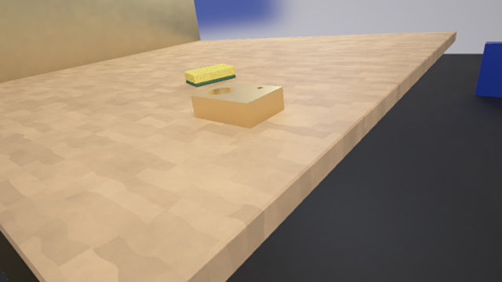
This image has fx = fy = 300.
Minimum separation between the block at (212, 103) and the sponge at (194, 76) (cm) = 14.7cm
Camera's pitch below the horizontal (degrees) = 24 degrees
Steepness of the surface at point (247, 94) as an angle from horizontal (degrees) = 0 degrees
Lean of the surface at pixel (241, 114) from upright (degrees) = 0 degrees
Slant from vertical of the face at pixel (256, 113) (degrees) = 0 degrees
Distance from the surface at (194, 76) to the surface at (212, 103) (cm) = 22.0cm
